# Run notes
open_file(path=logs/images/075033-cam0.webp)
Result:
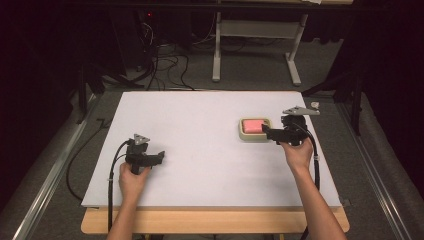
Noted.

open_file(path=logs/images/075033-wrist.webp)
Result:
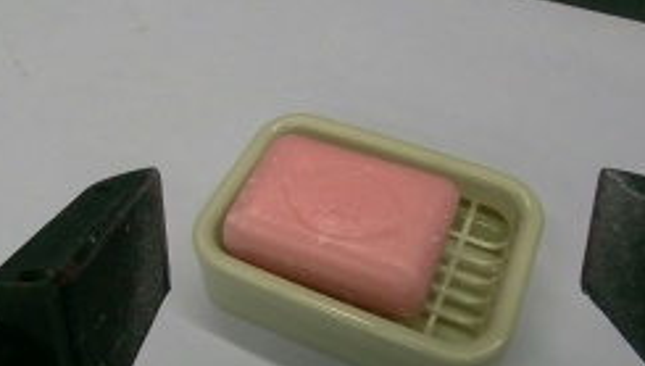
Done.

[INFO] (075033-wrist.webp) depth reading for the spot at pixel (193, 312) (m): 0.23
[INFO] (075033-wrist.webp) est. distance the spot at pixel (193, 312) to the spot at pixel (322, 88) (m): 0.14
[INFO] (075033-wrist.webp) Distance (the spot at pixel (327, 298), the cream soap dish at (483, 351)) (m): 0.05
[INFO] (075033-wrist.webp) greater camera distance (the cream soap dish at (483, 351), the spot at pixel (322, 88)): spot at pixel (322, 88)
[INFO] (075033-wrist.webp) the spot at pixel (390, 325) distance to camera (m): 0.19
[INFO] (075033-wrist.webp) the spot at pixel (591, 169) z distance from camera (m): 0.27
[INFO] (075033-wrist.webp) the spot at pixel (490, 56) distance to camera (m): 0.32
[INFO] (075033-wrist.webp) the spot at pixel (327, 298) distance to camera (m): 0.20
